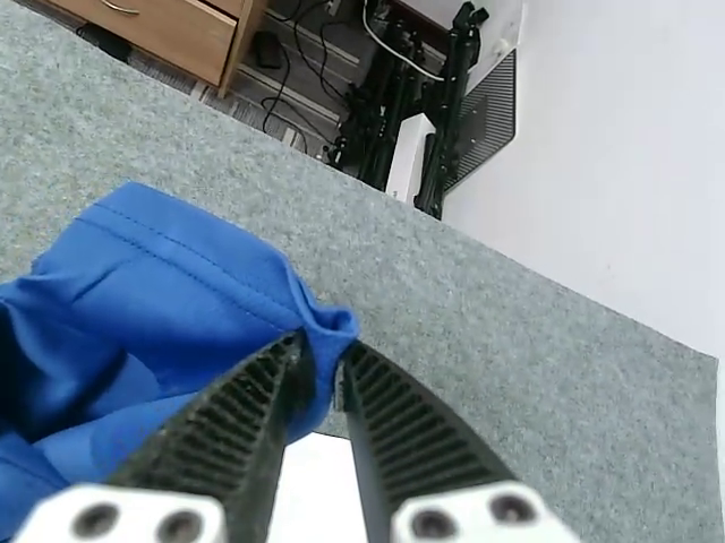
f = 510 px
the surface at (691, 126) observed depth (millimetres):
571
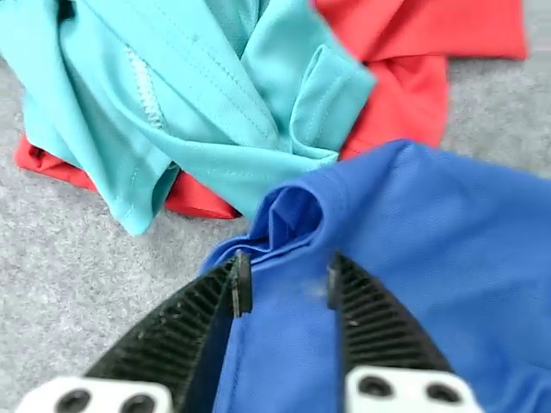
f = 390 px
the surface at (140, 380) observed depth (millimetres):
79
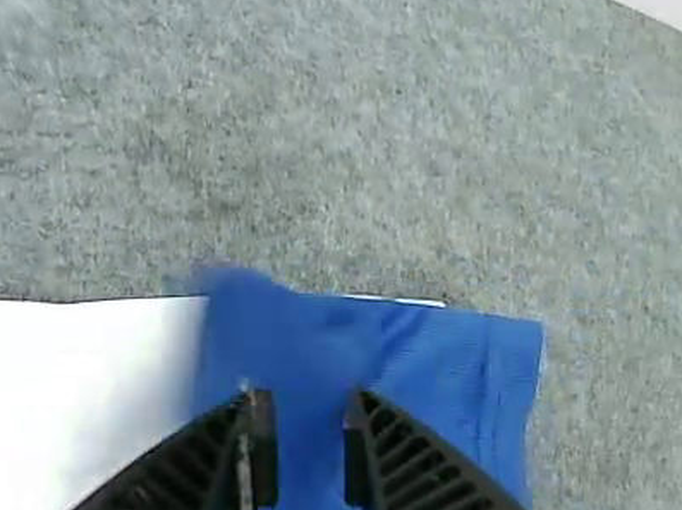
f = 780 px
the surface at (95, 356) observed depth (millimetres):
220
